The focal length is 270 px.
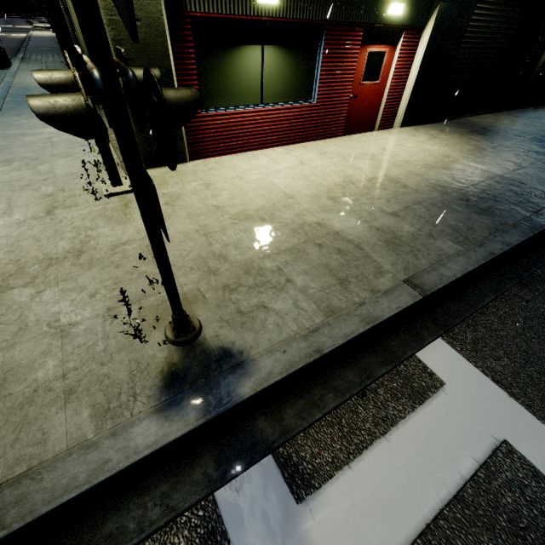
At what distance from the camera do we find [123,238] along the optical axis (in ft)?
13.0

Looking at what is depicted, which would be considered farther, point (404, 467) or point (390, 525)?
point (404, 467)

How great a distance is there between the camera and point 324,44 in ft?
20.8

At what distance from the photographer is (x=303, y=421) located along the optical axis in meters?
2.43

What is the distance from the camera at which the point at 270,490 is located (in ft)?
6.96

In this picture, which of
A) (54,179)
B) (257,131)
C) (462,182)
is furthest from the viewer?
(257,131)

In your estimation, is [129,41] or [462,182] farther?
[462,182]

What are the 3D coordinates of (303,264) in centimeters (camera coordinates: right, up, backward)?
(42, 11, -371)

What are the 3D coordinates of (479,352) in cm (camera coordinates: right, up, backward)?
(237, -91, -312)

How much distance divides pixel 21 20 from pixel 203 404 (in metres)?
109

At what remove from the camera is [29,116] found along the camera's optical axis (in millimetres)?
8180

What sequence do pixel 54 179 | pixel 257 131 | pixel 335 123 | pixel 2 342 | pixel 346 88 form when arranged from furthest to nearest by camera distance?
pixel 335 123
pixel 346 88
pixel 257 131
pixel 54 179
pixel 2 342

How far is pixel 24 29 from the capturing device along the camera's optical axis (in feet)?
141

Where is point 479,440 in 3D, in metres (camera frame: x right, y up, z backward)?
(1.86, -1.51, -2.44)

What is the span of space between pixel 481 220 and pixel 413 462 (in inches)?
169

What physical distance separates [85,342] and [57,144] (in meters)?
6.39

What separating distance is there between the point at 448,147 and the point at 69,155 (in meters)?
9.69

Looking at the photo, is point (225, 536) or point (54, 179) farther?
point (54, 179)

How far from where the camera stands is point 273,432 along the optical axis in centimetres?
236

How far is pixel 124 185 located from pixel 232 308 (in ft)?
11.8

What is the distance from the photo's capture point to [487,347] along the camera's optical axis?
3.17 meters

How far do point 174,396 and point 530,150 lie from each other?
35.9 feet

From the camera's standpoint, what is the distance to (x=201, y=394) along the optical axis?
7.71 ft
